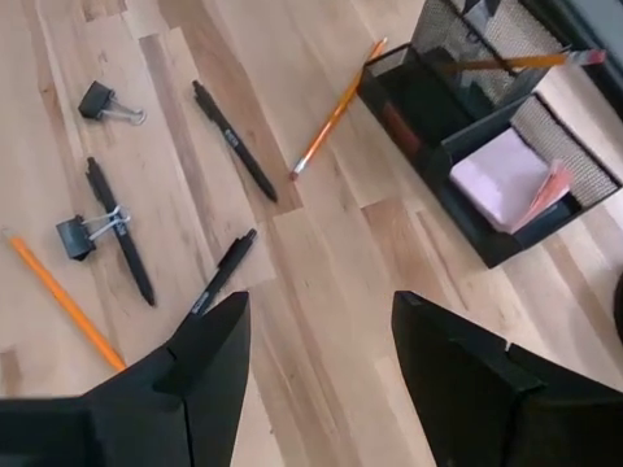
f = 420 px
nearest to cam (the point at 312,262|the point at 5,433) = the point at 5,433
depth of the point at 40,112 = 370 mm
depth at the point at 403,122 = 363 mm
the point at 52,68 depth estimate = 386 mm
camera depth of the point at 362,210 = 363 mm
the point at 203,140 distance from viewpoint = 373 mm
